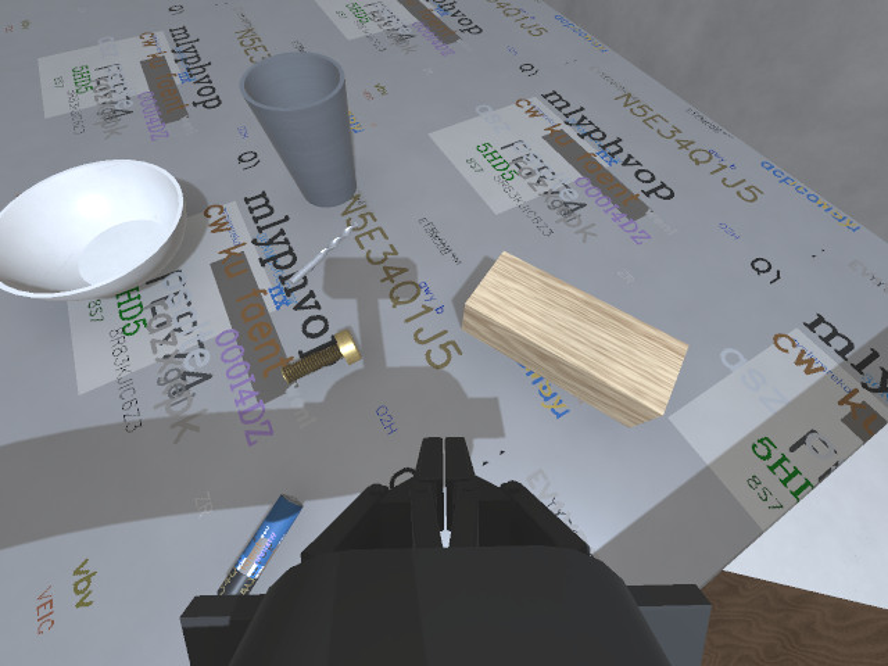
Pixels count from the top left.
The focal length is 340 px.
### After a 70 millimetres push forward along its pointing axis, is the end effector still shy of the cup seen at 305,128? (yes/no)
Yes

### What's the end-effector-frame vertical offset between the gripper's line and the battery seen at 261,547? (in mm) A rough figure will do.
Down 59 millimetres

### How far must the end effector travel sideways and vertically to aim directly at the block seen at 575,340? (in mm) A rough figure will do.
Right 80 millimetres, then up 38 millimetres

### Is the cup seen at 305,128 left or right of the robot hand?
Left

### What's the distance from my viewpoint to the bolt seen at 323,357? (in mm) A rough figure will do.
224 millimetres

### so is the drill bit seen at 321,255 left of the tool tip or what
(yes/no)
Yes

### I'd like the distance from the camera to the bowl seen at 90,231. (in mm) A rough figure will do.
276 millimetres

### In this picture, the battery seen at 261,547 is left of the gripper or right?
Left

